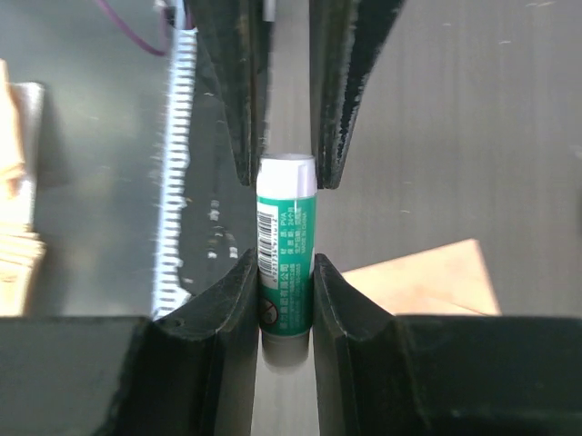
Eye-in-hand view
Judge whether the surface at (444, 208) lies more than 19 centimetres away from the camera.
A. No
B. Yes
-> B
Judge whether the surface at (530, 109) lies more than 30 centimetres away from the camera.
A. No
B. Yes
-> B
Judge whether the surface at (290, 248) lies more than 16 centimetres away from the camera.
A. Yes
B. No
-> B
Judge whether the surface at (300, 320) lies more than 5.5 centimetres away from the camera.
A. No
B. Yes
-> B
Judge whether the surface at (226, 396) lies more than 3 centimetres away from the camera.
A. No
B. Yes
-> B
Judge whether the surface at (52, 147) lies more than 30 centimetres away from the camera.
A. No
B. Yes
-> B
